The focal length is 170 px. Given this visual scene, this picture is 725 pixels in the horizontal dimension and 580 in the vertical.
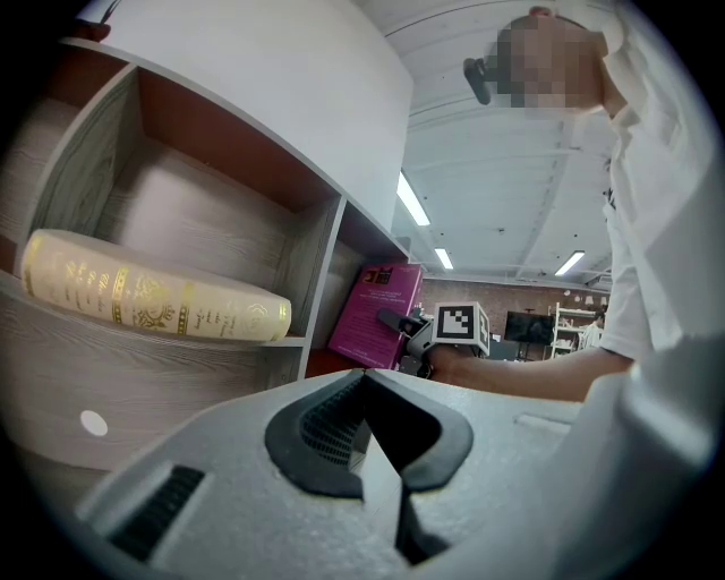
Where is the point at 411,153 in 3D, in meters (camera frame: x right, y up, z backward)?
(0.557, 1.522, -1.618)

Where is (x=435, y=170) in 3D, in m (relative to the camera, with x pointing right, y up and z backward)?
(0.890, 1.428, -1.765)

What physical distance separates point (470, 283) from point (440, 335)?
526.1 cm

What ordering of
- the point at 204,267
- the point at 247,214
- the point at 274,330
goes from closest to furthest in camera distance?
the point at 274,330, the point at 204,267, the point at 247,214

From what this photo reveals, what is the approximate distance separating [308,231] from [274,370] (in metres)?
0.228

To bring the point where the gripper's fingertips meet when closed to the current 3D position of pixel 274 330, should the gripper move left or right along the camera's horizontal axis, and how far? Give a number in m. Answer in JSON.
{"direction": "left", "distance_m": 0.088}

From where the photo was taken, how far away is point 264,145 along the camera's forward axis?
0.149 m

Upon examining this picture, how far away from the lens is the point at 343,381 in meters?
0.093

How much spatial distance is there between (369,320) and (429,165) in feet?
7.165

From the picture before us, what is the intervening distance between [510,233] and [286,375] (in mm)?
3732

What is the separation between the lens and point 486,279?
423.3 centimetres

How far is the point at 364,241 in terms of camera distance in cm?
39.2

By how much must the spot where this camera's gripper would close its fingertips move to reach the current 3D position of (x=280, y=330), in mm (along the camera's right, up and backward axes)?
(-84, 13, -37)

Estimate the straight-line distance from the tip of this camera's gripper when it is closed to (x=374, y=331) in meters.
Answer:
0.245

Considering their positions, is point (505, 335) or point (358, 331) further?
point (505, 335)

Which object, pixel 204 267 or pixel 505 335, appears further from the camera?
pixel 505 335

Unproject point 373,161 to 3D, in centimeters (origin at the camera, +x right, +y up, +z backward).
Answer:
(3.4, 41.6, -49.2)

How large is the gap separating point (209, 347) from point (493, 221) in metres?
3.421

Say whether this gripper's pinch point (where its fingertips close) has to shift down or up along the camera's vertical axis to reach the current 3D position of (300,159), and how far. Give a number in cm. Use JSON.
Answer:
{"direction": "up", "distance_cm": 21.1}

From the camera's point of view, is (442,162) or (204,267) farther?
(442,162)

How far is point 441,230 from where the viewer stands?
10.056 feet

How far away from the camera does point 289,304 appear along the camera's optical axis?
0.518 feet

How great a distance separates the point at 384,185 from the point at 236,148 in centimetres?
50.4

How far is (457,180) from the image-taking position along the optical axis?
182.2cm

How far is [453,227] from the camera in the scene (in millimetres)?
2837

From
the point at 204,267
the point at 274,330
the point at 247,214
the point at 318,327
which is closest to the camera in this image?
the point at 274,330

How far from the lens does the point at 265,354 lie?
257mm
